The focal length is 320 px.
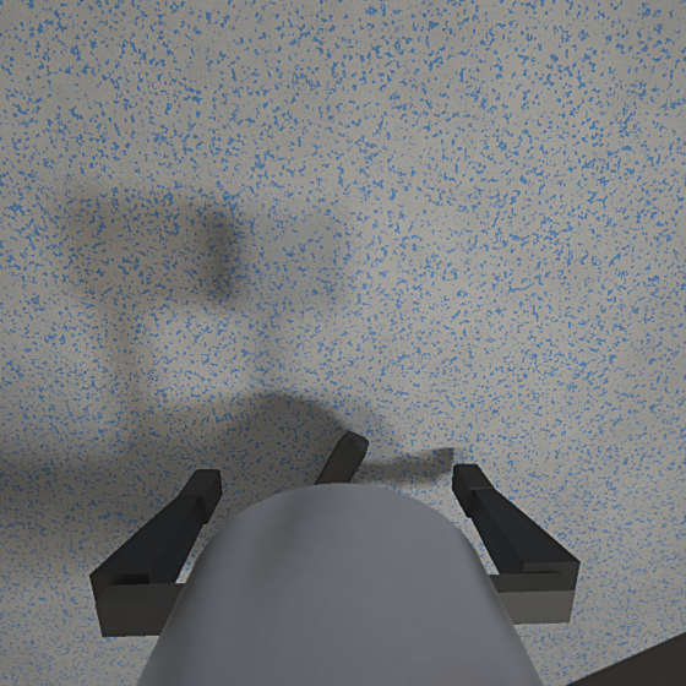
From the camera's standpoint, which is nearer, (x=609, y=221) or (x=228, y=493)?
(x=609, y=221)

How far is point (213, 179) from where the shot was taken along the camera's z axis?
11.7 centimetres

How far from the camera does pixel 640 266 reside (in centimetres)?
12.8

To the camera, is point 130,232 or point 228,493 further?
point 228,493

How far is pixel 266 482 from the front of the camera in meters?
0.153

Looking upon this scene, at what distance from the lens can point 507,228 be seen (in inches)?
4.86

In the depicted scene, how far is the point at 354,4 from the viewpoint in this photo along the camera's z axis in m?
0.104

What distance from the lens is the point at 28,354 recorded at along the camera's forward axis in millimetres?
134

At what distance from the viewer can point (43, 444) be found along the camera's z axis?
0.477ft

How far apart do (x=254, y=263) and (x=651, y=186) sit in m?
0.154

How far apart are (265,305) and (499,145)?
0.106m

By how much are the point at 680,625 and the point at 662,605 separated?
21 millimetres

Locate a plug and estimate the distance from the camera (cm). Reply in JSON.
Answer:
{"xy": [344, 459], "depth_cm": 14.1}

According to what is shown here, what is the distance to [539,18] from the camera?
0.106 m

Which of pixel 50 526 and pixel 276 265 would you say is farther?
pixel 50 526

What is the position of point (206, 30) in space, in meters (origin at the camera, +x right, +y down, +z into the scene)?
(-0.045, -0.104, 0.105)

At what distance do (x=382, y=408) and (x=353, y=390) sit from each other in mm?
16

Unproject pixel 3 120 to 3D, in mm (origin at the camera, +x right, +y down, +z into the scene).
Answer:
(-119, -78, 111)
